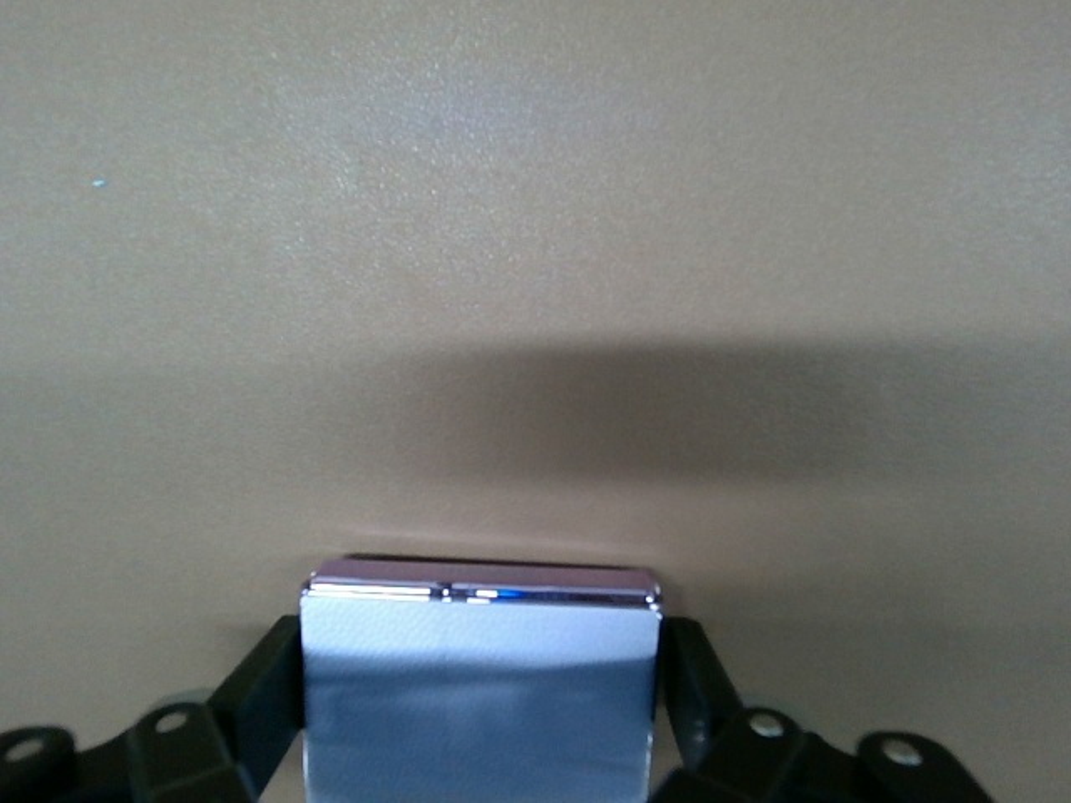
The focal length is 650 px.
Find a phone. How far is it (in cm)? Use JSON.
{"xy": [466, 681], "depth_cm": 13.4}
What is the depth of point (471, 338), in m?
0.138
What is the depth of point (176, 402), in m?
0.144
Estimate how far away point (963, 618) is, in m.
0.142
